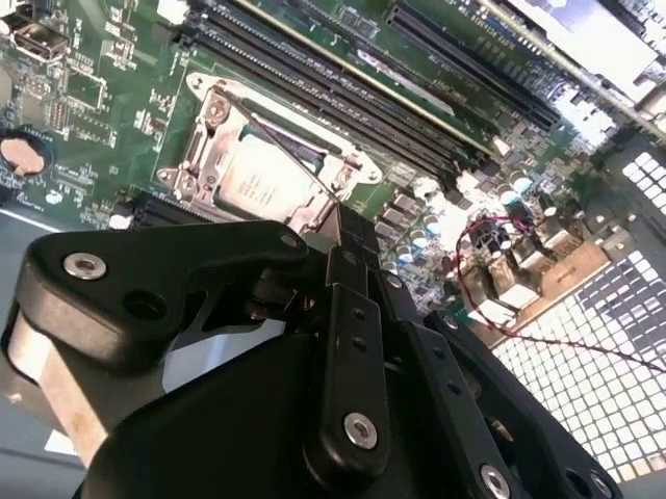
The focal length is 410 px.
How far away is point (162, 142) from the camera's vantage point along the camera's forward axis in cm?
20.5

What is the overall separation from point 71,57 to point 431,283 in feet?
0.737

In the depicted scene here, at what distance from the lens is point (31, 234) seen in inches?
8.96

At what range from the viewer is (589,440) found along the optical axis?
17.9 centimetres

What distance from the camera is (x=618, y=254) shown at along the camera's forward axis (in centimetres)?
20.0

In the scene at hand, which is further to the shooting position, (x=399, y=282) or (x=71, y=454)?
(x=71, y=454)

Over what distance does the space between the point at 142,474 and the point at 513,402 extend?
0.255ft

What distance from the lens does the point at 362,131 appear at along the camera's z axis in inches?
7.60

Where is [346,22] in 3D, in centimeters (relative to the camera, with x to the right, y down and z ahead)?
(0.6, -9.2, 16.6)

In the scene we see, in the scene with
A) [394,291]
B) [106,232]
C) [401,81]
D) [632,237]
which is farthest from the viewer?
[632,237]

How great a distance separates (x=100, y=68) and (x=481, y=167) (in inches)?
7.03

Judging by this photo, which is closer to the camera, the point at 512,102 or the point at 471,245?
the point at 512,102

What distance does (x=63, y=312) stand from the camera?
0.064 m

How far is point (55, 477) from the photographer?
0.165 metres

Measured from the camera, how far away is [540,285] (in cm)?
23.3

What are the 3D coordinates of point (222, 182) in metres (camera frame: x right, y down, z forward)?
(-0.056, -0.034, 0.211)

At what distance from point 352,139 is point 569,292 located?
0.462 ft

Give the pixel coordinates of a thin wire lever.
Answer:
(296, 160)
